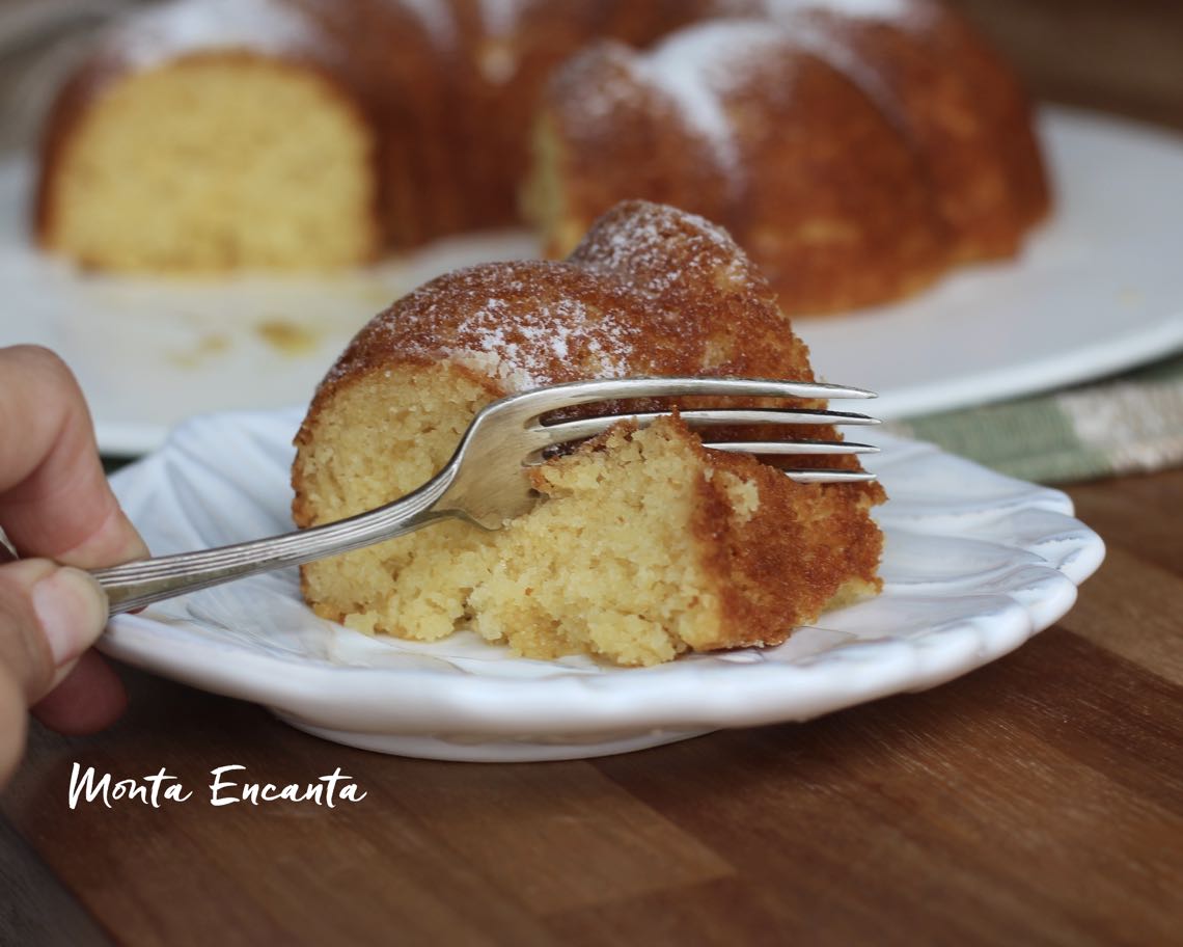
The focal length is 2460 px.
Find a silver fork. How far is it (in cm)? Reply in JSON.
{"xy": [496, 479], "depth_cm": 42.0}
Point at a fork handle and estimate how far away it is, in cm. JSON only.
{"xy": [269, 551], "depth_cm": 40.2}
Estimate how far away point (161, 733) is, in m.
0.416
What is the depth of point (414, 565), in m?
0.430
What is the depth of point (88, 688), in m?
0.410
